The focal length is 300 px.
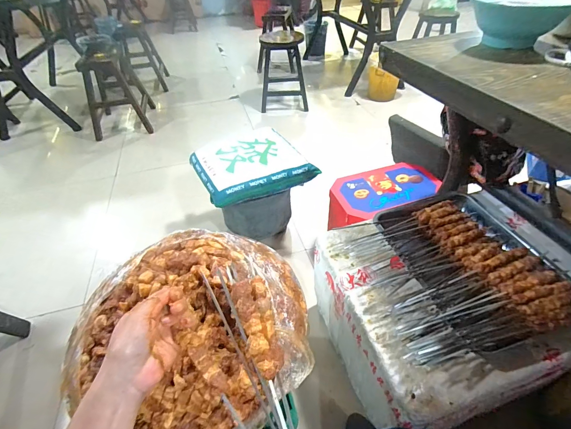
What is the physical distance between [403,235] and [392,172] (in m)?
0.407

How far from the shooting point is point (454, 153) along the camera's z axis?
0.758m

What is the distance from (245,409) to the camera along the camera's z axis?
0.416m

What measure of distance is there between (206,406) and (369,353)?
326 millimetres

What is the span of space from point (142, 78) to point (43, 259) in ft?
4.603

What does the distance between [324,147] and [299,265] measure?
0.720 m

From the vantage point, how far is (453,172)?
2.567ft

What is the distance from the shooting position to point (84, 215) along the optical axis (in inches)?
55.82

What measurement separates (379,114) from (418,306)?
1464mm

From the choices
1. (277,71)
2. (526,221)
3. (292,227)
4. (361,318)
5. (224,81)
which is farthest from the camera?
(277,71)

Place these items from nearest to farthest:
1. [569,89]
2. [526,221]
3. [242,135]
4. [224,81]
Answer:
[569,89] → [526,221] → [242,135] → [224,81]

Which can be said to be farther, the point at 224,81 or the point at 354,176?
the point at 224,81

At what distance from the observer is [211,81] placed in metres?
2.139

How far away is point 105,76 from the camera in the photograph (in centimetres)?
193.4

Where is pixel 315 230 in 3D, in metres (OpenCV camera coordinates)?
(0.125, 0.067, 1.252)

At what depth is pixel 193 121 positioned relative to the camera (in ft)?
6.009

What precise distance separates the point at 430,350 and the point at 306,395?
41.4 centimetres

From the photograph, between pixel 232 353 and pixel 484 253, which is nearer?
pixel 232 353

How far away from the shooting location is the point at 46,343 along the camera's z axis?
953 mm

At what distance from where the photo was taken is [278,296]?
18.64 inches

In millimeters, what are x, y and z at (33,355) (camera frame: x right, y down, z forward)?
(-768, 428, 931)

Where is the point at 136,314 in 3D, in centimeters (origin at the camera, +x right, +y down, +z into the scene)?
(-15.9, 10.6, 32.6)
